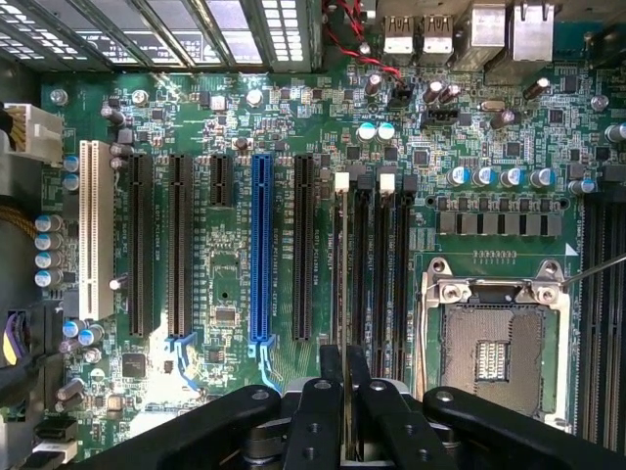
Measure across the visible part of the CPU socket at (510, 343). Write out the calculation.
Physical size ≈ 7.8 cm
Edges: (415, 342), (569, 345)
Size in the image = √((569 - 415)² + (345 - 342)²) = 154 px
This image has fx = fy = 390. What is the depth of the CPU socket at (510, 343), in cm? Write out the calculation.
Depth = focal length · physical size / size in the image = 390 · 7.8 / 154 = 19.8 cm
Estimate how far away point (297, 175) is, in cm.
18.6
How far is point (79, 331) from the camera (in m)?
0.191
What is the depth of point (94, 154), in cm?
18.0
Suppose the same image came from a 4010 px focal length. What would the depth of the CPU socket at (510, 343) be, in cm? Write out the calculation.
Depth = focal length · physical size / size in the image = 4010 · 7.8 / 154 = 203.1 cm
